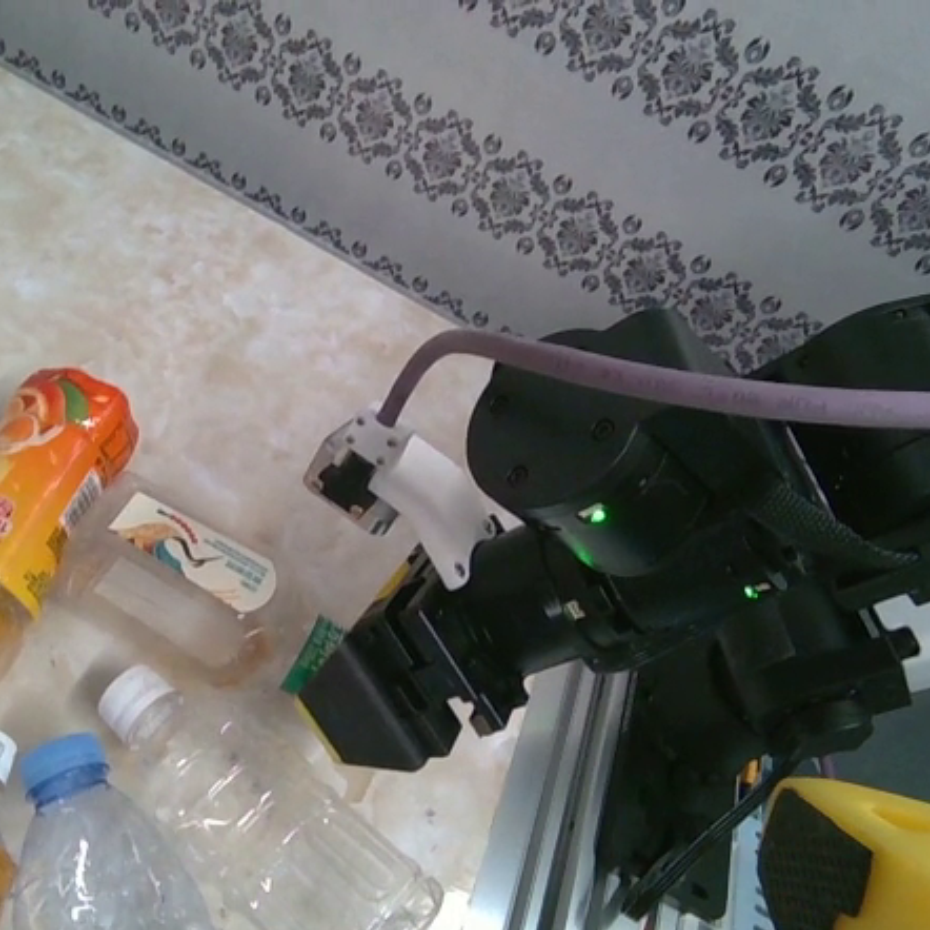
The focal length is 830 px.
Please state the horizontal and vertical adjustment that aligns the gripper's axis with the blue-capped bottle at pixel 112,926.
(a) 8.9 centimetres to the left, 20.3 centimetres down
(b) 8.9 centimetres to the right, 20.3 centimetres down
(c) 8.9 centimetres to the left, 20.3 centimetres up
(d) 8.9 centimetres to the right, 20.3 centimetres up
a
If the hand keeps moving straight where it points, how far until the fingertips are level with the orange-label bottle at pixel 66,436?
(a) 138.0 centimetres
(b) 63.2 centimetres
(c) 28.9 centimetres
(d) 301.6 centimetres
c
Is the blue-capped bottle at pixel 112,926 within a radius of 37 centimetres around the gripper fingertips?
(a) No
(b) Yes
b
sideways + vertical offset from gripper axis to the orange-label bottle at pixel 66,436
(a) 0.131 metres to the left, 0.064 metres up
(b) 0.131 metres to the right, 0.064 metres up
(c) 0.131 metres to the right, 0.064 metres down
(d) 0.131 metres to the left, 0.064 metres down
d
